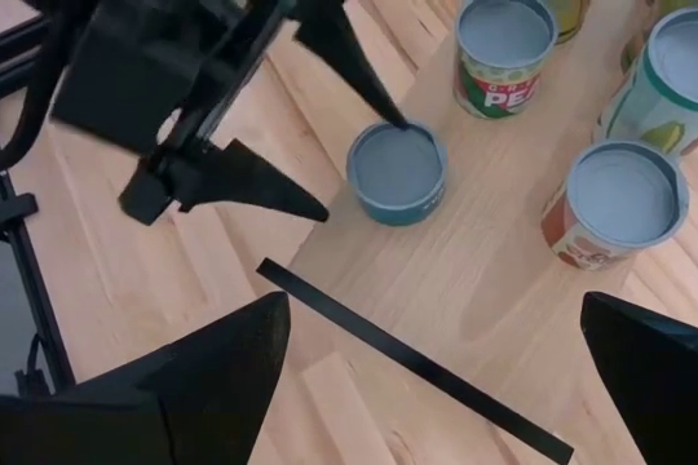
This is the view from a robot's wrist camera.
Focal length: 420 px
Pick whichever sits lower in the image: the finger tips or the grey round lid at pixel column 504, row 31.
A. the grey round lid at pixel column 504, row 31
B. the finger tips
B
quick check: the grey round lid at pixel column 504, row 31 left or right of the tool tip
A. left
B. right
B
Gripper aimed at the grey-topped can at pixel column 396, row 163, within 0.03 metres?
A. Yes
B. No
A
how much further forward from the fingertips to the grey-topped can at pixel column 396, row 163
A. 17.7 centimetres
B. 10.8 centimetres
A
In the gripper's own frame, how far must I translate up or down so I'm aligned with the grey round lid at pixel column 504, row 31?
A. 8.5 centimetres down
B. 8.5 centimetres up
B
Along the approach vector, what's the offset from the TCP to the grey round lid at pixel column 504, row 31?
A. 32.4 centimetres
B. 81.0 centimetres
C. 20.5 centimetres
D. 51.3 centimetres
C
